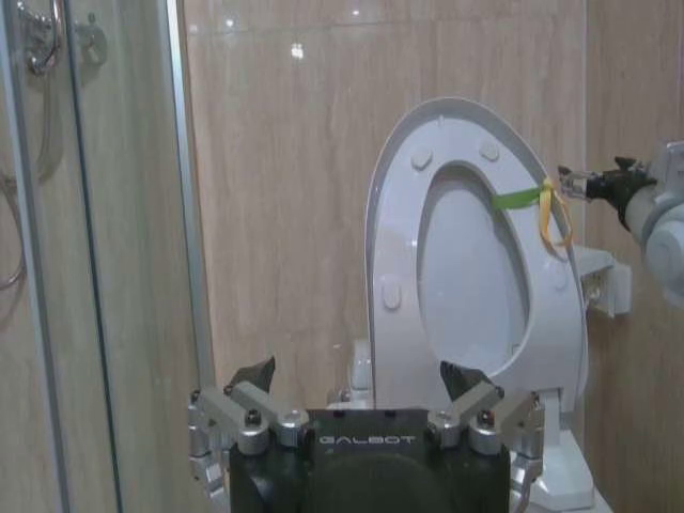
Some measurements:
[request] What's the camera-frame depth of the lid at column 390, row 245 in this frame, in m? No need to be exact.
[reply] Close to 0.62 metres.
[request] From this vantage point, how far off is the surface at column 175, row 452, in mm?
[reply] Maybe 873 millimetres.
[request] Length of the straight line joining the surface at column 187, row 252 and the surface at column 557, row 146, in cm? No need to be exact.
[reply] 103 centimetres or so.
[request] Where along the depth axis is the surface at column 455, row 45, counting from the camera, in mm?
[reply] Depth: 932 millimetres.
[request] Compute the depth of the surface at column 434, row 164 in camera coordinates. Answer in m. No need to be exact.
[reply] Looks like 0.65 metres.
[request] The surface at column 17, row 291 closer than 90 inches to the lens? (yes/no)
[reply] Yes.
